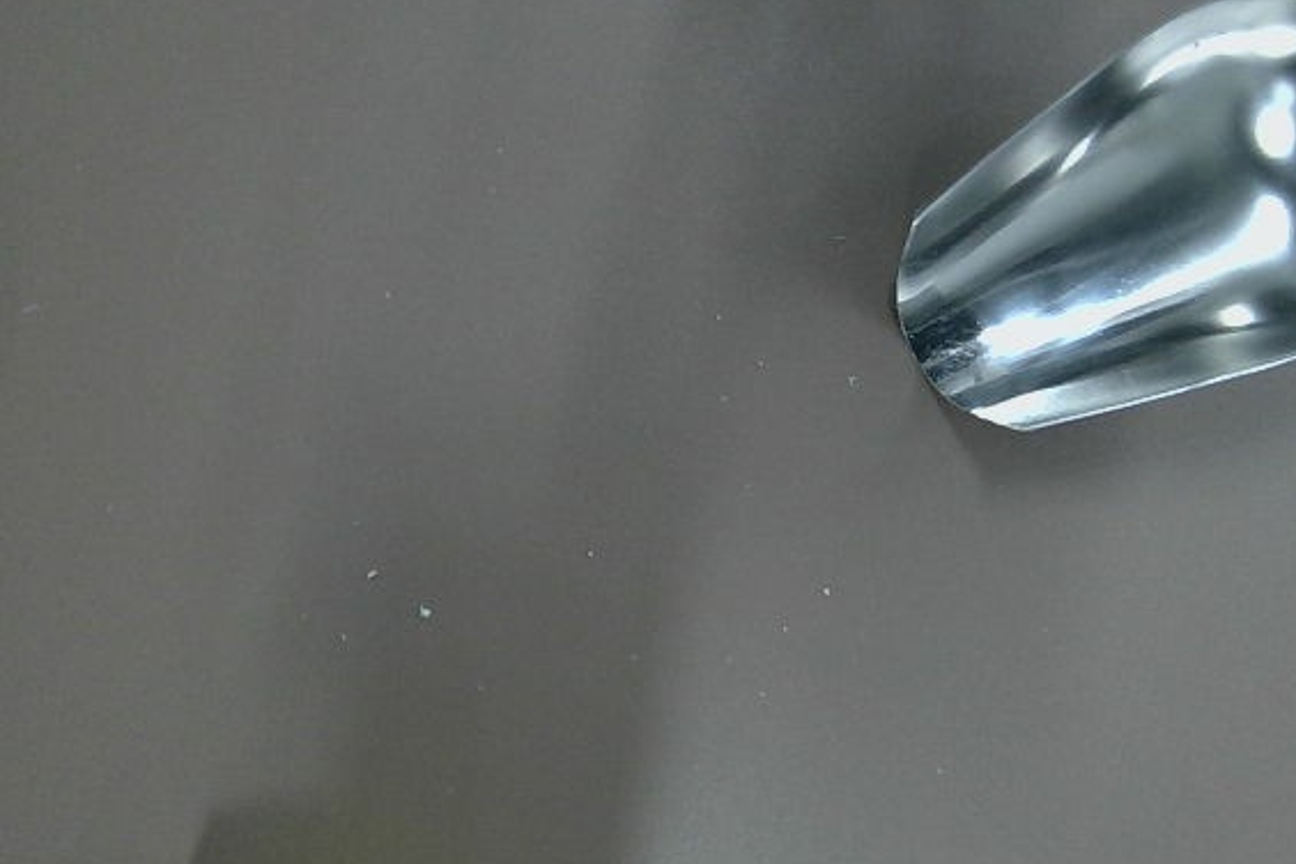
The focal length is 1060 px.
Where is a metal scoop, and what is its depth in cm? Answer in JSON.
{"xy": [1237, 194], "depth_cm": 30.0}
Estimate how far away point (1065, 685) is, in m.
0.315
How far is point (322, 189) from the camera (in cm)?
31.9
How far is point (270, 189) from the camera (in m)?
0.319
